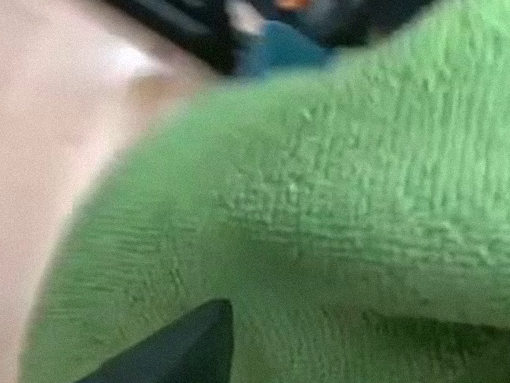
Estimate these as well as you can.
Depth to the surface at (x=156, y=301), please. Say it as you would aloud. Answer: eleven centimetres
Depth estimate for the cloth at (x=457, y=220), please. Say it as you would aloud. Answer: eight centimetres
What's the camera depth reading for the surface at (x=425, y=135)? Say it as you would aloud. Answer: nine centimetres
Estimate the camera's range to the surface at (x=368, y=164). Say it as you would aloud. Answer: nine centimetres
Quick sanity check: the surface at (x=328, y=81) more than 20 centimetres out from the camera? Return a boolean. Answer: false
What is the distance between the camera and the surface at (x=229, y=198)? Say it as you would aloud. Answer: ten centimetres
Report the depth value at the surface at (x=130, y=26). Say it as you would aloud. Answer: forty-seven centimetres
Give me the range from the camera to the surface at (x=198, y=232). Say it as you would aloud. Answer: eleven centimetres
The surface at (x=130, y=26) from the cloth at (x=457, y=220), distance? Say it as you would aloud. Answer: forty-three centimetres
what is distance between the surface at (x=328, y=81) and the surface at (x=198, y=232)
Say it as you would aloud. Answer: four centimetres
